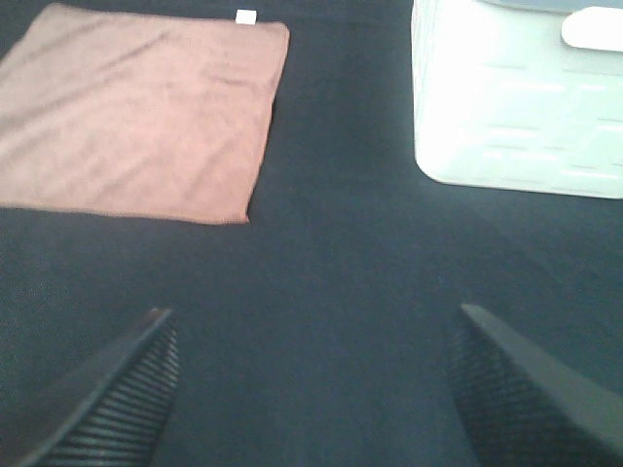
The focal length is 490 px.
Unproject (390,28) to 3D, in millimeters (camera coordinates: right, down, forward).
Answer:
(92, -218, 568)

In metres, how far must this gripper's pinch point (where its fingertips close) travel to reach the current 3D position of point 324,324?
0.22

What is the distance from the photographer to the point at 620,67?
30.3 centimetres

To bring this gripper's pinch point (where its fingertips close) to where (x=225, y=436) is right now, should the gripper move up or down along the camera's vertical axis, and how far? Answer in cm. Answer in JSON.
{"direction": "down", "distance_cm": 10.1}

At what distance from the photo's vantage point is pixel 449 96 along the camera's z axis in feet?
1.14

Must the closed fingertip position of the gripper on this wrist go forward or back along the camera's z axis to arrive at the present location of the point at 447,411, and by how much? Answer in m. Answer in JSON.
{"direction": "forward", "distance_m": 0.185}

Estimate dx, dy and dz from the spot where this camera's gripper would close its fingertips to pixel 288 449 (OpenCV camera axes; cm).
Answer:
(-1.4, 10.7, 17.1)

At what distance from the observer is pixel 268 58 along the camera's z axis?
0.52 meters

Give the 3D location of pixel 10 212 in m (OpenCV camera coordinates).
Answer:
(-0.242, -0.003, 0.395)

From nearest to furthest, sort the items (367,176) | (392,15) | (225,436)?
(225,436) → (367,176) → (392,15)

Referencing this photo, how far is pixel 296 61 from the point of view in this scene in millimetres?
525

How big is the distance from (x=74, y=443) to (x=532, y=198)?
1.341 ft

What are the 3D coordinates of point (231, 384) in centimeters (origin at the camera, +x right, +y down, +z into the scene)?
(-5.2, 10.8, 31.4)

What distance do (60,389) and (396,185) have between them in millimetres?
361

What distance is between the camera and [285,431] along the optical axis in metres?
0.30

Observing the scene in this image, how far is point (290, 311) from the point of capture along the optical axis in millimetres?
345

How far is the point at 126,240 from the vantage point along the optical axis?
1.248 feet

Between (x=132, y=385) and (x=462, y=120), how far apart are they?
31.7 cm

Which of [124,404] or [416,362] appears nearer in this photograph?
[124,404]

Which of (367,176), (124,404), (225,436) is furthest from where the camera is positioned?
(367,176)

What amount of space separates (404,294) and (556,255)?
12.5cm

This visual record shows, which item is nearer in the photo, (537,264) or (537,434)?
(537,434)

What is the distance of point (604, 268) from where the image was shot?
370 millimetres

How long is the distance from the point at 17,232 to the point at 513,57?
0.38m

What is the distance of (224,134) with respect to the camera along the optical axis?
45.0 cm

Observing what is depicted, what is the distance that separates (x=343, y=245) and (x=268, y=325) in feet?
0.28
